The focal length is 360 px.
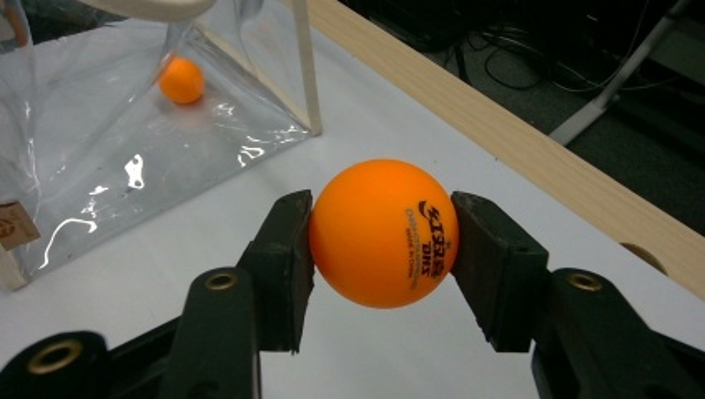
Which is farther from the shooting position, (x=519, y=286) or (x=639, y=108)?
(x=639, y=108)

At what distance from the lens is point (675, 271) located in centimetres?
30.2

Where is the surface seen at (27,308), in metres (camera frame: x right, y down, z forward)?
(-0.202, 0.068, 0.224)

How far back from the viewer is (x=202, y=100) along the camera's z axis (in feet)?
1.145

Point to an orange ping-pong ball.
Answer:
(384,231)

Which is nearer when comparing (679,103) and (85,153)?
(85,153)

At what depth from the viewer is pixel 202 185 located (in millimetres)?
290

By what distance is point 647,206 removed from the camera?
343 mm

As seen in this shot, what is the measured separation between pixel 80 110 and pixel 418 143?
31.0cm

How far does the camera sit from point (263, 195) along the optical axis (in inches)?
11.38

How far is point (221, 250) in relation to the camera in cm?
25.9

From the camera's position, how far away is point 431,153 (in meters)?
0.331

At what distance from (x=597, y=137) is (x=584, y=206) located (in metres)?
1.220

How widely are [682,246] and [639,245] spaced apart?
0.130 ft

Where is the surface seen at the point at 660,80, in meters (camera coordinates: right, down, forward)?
(1.139, -0.436, 1.322)

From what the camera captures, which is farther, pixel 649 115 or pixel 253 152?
pixel 649 115

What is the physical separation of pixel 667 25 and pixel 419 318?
1433mm

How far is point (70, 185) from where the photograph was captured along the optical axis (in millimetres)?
279
